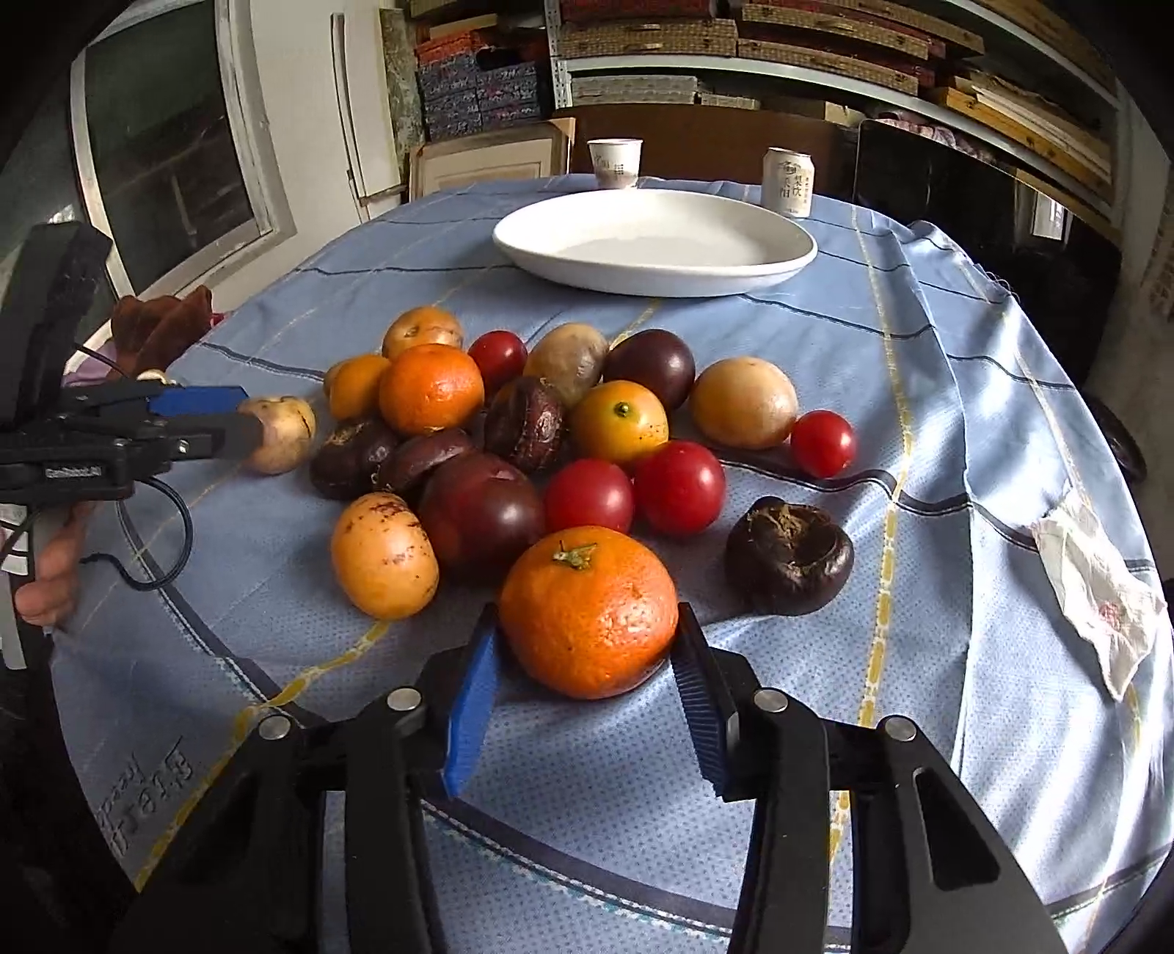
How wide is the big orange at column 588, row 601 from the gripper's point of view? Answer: 1.8 inches
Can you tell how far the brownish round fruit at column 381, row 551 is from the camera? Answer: 4.6 inches
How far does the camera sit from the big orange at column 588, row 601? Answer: 4.1 inches
